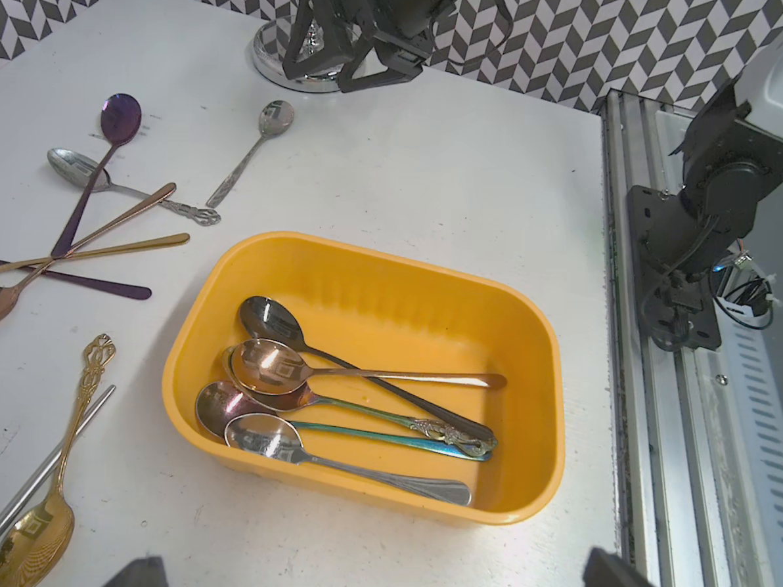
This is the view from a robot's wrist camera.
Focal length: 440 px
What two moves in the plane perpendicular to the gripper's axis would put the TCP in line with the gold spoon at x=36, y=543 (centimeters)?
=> Left by 17.8 centimetres / down by 13.5 centimetres
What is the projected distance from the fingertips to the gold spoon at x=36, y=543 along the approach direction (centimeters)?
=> 10.7 centimetres
